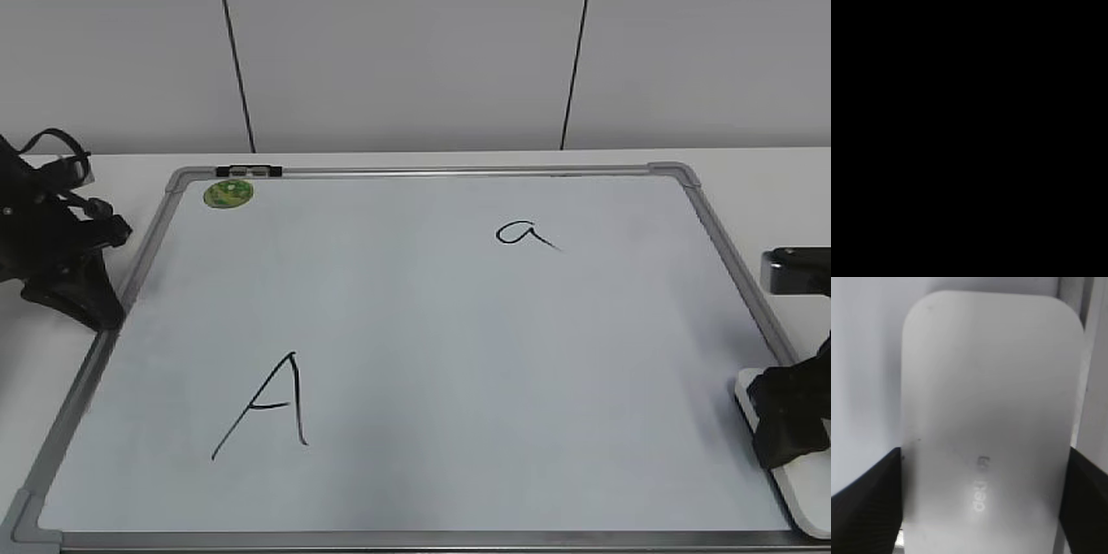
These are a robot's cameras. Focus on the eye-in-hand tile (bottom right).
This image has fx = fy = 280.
1. What distance is the eraser at column 990, row 363 from the camera at?
9.6 cm
2. From where this photo was taken, how far away is pixel column 949, row 305?
9.3 cm
3. Who's farther from the camera here, pixel column 1013, row 530 or pixel column 879, row 523?
pixel column 1013, row 530
4. What's the camera depth reading for pixel column 943, row 395?
9.9 cm
5. Tell me the distance between the camera and pixel column 1016, row 423.
10.0 cm
6. Pixel column 1083, row 294 is how far from the camera?
12.1 cm
7. So how far away from us is pixel column 895, row 477 in this picture?
10.2 cm
8. Determine the distance from pixel column 943, row 395 to the eraser at column 990, row 363.
2.0 cm
